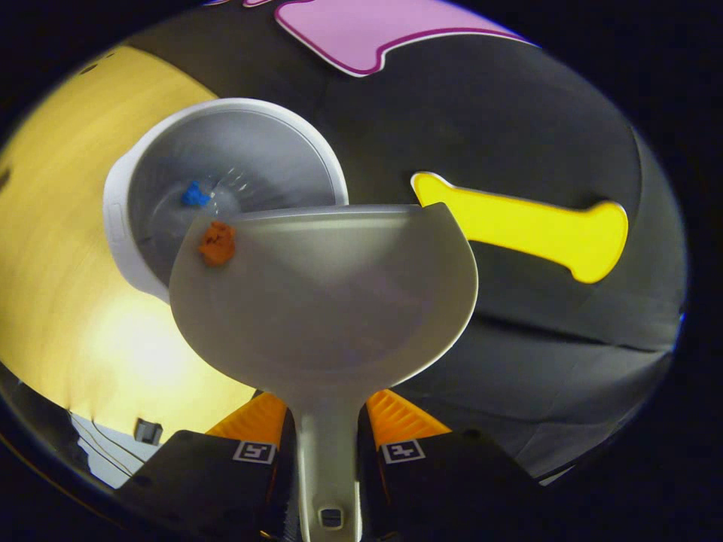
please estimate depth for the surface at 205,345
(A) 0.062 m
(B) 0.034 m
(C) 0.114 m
(C) 0.114 m

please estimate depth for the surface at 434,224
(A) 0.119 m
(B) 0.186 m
(B) 0.186 m

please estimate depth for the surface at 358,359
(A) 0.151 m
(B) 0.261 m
(A) 0.151 m

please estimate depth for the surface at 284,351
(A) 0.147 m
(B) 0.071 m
(A) 0.147 m

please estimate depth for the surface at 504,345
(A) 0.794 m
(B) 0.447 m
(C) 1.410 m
(B) 0.447 m

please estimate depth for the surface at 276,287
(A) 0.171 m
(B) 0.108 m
(A) 0.171 m

